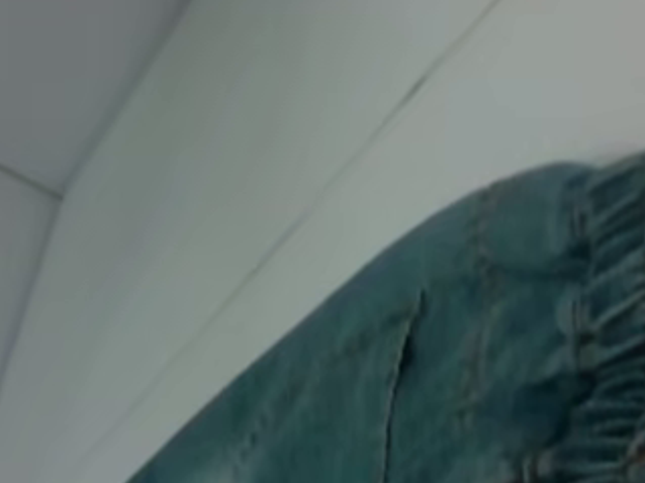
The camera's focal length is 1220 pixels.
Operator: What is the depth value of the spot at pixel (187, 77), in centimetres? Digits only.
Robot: 109.8
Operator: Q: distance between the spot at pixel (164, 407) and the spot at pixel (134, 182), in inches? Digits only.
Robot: 17.2
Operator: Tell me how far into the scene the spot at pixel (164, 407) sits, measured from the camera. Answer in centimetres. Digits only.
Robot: 67.8
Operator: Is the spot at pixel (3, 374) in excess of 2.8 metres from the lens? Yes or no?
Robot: no
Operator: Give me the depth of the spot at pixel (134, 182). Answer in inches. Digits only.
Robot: 42.6
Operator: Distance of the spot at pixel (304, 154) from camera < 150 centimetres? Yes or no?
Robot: yes
